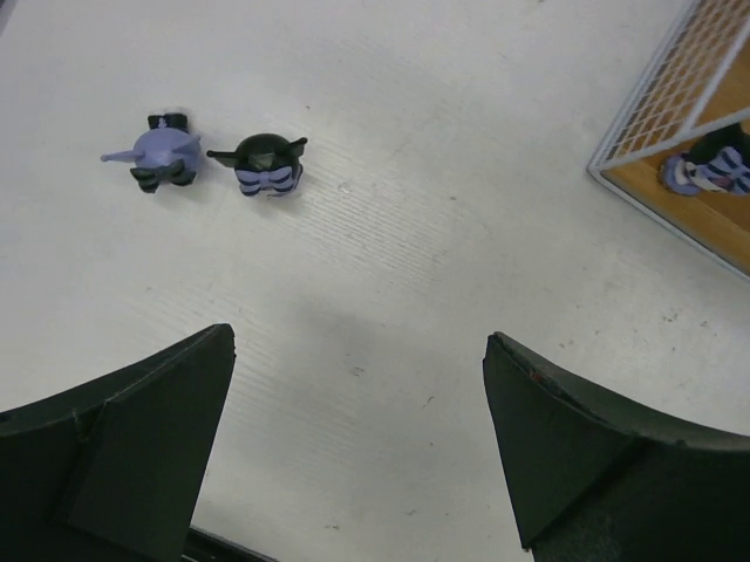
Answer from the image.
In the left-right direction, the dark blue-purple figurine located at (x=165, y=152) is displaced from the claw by 11 centimeters to the left.
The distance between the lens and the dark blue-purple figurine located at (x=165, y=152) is 25 centimeters.
